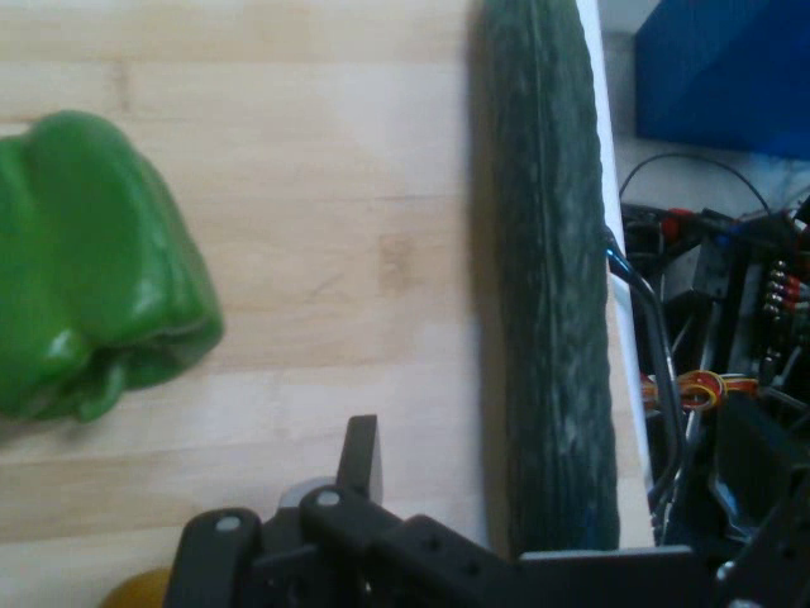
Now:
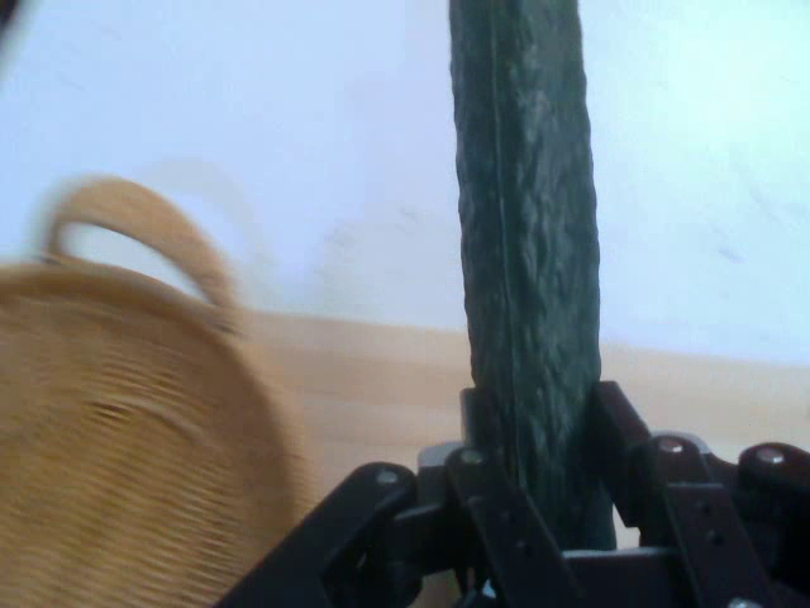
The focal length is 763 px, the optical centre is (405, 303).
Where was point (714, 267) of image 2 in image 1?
out of view
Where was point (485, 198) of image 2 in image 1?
moved
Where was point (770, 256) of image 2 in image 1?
out of view
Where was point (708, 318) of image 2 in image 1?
out of view
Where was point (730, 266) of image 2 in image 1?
out of view
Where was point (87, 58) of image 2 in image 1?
out of view
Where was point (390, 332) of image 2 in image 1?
out of view
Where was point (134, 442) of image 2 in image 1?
out of view
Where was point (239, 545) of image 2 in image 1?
out of view
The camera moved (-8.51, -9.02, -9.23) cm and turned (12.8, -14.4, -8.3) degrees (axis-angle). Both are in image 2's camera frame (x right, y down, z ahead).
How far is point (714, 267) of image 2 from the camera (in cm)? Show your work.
Match in image 1: out of view, so can't triangulate
Estimated depth ≈ 45.0 cm
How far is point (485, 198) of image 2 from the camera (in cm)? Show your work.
Match in image 1: it moved, so can't triangulate
Estimated depth ≈ 17.2 cm
